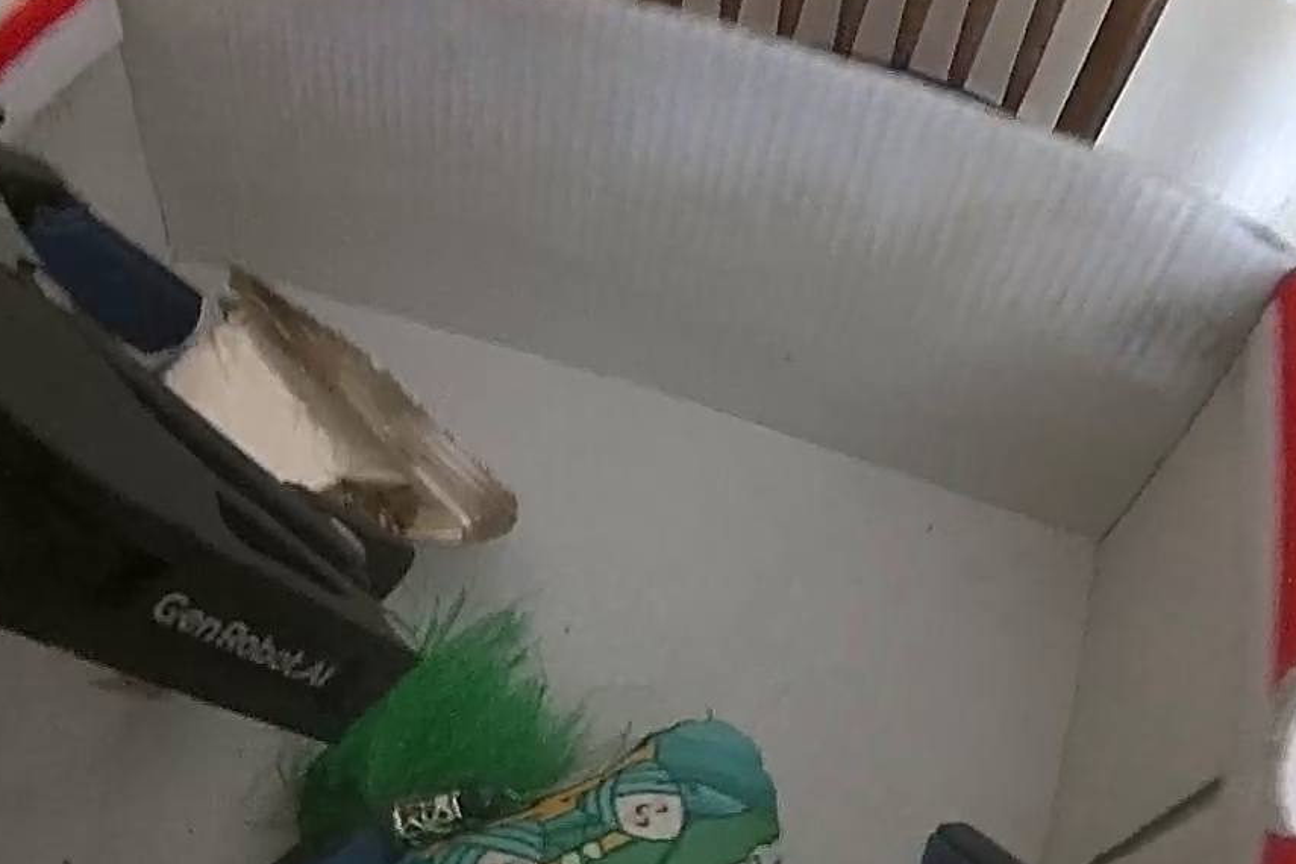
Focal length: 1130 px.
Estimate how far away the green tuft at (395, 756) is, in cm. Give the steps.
Physical span ≈ 6.2 cm
Edge pixels: (295, 813), (542, 673)
Span in pixels = √((542 − 295)² + (813 − 673)²) = 284 px
Distance from the camera = focal length × physical span ÷ span in pixels = 1130 × 6.2 ÷ 284 = 24.7 cm
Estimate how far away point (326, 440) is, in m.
0.234
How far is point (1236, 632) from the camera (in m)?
0.180
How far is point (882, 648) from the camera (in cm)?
26.4
